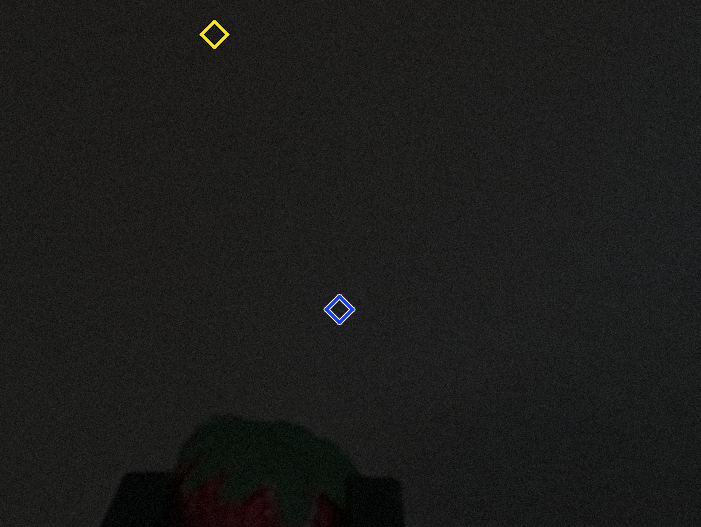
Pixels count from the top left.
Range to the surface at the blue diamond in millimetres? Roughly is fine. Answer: The surface at the blue diamond sits about 278 mm away.
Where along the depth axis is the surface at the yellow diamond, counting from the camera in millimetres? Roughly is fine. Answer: That's 296 mm.
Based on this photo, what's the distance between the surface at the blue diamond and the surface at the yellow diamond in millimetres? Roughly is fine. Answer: 87 mm
